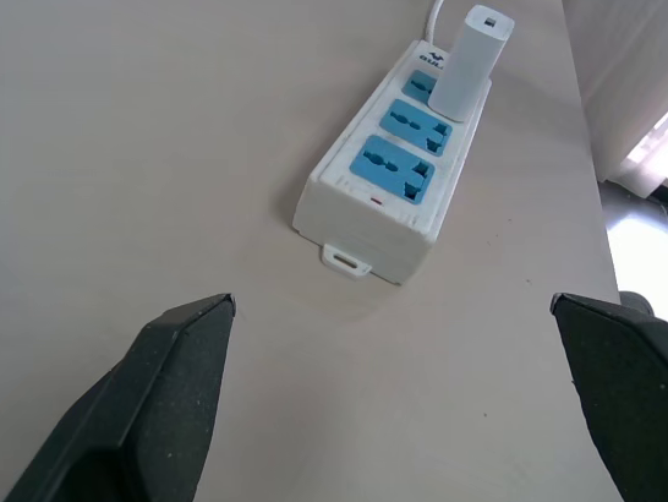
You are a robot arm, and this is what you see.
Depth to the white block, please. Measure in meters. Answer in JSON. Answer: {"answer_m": 0.226}
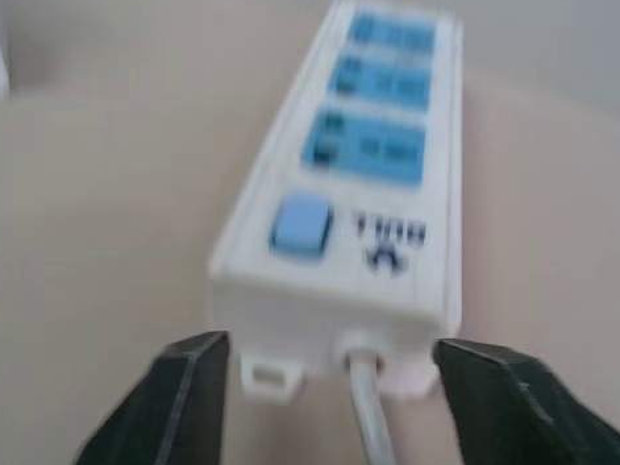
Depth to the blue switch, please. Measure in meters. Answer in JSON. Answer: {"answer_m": 0.128}
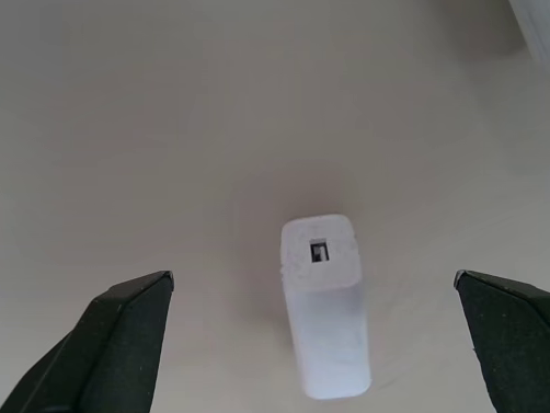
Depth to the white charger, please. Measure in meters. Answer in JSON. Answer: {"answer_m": 0.113}
